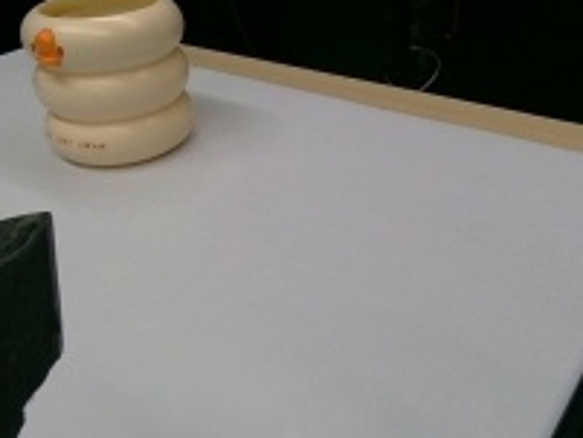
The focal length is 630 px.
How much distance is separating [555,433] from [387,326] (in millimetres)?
82

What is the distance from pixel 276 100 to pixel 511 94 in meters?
1.391

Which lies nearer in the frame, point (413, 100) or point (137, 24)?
point (137, 24)

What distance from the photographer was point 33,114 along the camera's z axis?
1.665 feet

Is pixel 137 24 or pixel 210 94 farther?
pixel 210 94

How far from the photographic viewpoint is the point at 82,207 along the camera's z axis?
0.380 meters

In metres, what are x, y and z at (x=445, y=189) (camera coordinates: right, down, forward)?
(0.093, -0.018, 0.378)

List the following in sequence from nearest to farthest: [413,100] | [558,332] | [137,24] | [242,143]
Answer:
[558,332]
[137,24]
[242,143]
[413,100]

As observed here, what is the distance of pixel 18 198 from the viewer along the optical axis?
0.392m

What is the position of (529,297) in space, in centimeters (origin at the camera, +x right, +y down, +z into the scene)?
(11.1, 3.6, 29.3)

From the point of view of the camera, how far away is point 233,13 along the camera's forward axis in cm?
147.7

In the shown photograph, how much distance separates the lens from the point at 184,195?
0.387 m

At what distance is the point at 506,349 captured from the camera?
266mm

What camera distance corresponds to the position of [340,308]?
29.2cm

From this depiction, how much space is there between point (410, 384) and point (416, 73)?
1.594 m

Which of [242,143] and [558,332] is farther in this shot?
[242,143]

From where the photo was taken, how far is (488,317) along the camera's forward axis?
282 millimetres

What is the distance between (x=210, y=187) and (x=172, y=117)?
63 mm

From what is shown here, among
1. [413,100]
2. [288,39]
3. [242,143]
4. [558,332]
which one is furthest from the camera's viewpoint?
[288,39]

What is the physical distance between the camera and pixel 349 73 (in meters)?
1.530

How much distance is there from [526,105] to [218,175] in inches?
59.17

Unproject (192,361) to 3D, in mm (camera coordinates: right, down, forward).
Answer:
(-41, 60, 270)

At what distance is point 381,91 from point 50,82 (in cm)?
30.0
